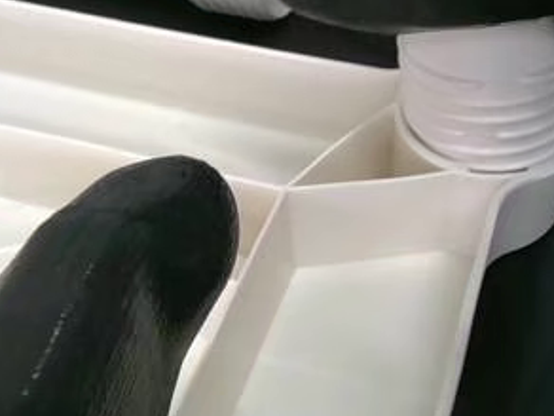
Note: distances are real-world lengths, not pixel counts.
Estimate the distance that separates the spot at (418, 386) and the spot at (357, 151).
The distance is about 2.7 inches.

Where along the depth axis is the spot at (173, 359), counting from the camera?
It's about 3.4 inches away.

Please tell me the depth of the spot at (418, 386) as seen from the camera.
About 6.8 inches from the camera.

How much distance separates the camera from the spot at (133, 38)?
Approximately 9.3 inches.

